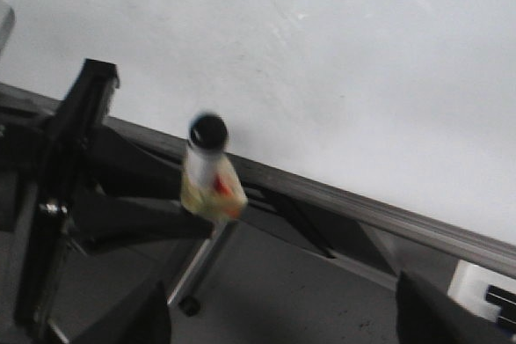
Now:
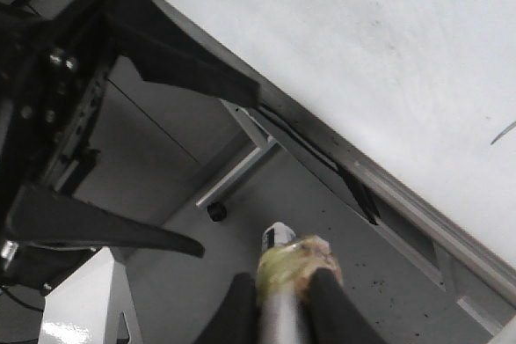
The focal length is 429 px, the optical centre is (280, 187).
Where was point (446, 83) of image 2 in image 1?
[306, 81]
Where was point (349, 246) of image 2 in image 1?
[327, 298]
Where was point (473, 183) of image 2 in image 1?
[354, 153]
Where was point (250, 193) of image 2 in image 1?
[219, 278]
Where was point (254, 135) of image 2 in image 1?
hidden
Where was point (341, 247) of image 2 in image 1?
[320, 302]
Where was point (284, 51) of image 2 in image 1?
[183, 107]
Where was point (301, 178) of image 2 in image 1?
[263, 247]
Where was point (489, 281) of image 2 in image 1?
[395, 230]
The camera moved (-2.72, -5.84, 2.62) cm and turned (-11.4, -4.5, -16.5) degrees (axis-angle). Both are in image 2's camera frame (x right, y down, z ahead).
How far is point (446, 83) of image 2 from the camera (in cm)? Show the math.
In image 1: (306, 81)
Lens distortion: small
With the camera's turn undone = (306, 81) rotated by (11.4, 4.5, 16.5) degrees = (387, 2)
Shift in y = 2 − 83 = -81 px
Pixels from centre = 2 − 187 = -185 px
Depth = (focal length × move down − pixels from centre × move ahead) / shift = (429 × (-5.84) − (-185) × 2.62) / (-81) = (-2505.36 − (-484.7)) / (-81) = -2020.66 / (-81) = 24.9 cm
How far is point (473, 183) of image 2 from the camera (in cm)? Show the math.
In image 1: (354, 153)
Lens distortion: small
With the camera's turn undone = (354, 153) rotated by (11.4, 4.5, 16.5) degrees = (411, 93)
Shift in y = 93 − 183 = -90 px
Pixels from centre = 93 − 187 = -94 px
Depth = (focal length × move down − pixels from centre × move ahead) / shift = (429 × (-5.84) − (-94) × 2.62) / (-90) = (-2505.36 − (-246.28)) / (-90) = -2259.08 / (-90) = 25.1 cm
